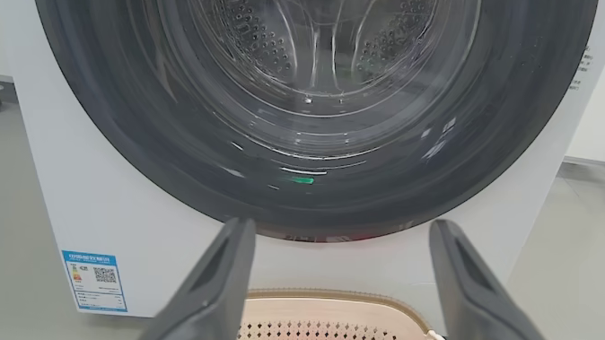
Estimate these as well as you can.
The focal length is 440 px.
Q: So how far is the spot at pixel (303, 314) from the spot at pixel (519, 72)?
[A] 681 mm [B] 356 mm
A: [B]
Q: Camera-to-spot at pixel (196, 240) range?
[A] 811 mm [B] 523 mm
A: [B]
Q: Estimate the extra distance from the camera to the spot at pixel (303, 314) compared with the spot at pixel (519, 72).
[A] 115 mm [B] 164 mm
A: [A]
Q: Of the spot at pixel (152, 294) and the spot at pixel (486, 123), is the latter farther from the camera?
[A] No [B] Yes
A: [A]
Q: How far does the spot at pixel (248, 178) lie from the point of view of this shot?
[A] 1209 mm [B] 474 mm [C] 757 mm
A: [B]
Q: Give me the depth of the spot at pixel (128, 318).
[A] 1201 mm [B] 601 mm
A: [B]
